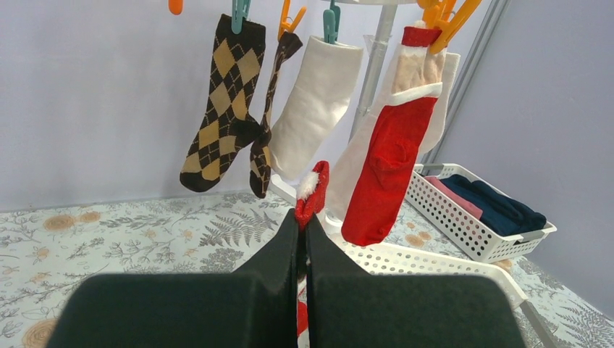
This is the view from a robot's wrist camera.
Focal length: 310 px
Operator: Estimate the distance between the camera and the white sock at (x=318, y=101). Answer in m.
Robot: Looks like 0.466 m.
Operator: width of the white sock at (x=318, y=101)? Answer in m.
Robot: My estimate is 0.085 m.
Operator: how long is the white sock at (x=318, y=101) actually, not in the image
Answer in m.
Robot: Roughly 0.226 m.
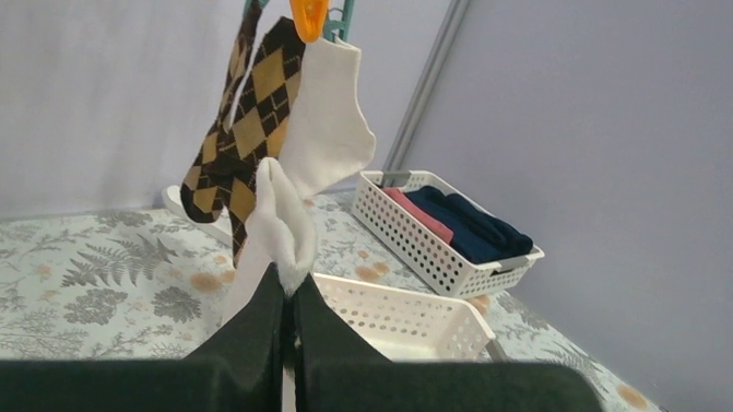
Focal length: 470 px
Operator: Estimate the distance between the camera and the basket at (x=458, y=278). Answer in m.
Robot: Looks like 0.713 m.
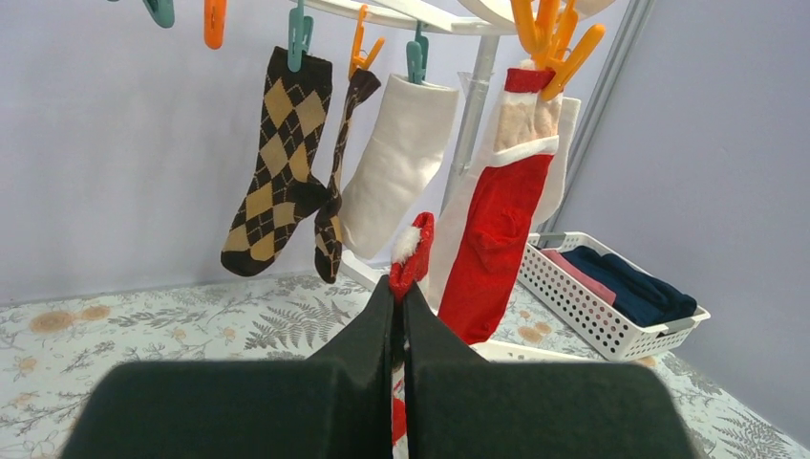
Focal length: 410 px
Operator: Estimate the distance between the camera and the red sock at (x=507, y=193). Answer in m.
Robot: Looks like 0.328 m.
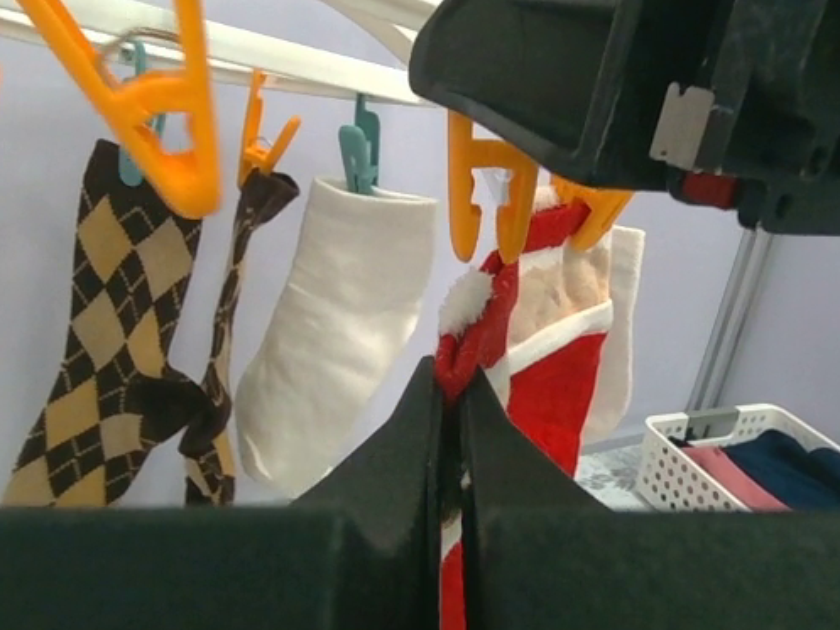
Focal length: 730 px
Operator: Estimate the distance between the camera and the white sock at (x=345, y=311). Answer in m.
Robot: Looks like 0.459 m.
